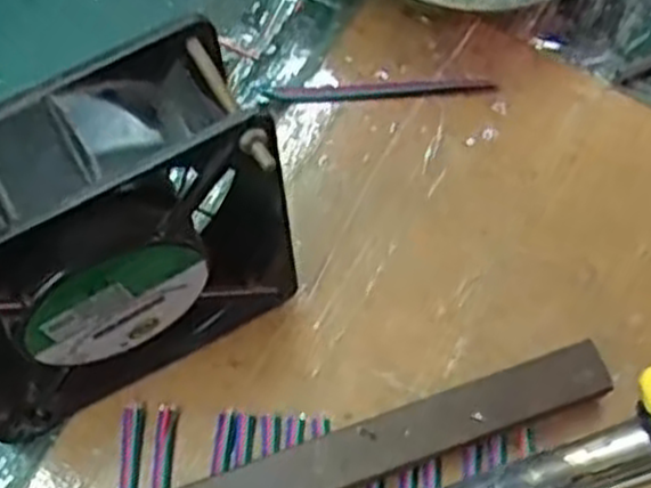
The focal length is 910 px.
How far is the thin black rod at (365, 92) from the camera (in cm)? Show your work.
Opposite edges: (265, 98), (496, 84)
Real size ~ 9.4 cm
Apparent size = sqrt((496 - 265)**2 + (98 - 84)**2) = 231 px
Distance = focal length * real size / apparent size = 910 * 9.4 / 231 = 37.0 cm
